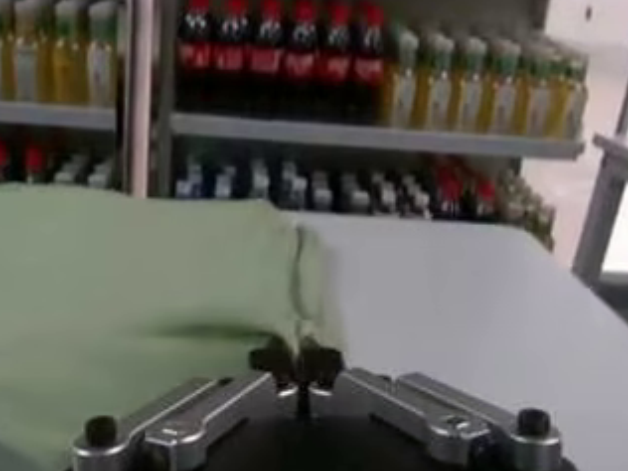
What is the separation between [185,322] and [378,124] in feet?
3.345

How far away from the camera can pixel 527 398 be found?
423 mm

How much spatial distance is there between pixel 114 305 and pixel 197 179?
0.998 meters

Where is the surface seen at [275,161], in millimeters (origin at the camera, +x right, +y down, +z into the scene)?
(-95, -176, 1565)

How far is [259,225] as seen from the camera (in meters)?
0.626

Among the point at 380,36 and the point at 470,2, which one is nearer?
the point at 380,36

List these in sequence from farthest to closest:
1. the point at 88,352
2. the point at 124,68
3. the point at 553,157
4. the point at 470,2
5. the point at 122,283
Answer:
the point at 470,2 > the point at 553,157 > the point at 124,68 > the point at 122,283 > the point at 88,352

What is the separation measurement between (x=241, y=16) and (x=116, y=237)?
0.847 metres

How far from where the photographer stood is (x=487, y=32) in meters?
1.511

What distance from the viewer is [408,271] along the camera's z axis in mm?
581

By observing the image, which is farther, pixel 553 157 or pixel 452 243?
pixel 553 157

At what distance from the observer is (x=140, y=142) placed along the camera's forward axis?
4.056ft

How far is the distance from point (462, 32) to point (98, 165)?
86.1 centimetres

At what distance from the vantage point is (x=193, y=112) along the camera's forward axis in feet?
4.340

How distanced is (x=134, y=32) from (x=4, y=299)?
823 mm

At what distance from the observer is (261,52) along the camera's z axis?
1311 millimetres

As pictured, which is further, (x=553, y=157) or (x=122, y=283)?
(x=553, y=157)

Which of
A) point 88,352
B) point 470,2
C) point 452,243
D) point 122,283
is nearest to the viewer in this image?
point 88,352

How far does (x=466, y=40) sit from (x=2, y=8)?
943mm

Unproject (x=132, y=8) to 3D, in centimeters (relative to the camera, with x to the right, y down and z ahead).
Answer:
(-32.3, -40.1, 113.7)

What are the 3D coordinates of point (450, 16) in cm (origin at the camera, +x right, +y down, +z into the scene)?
(33.3, -54.0, 162.7)

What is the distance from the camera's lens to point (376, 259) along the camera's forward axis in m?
0.596

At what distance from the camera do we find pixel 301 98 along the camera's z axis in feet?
4.486
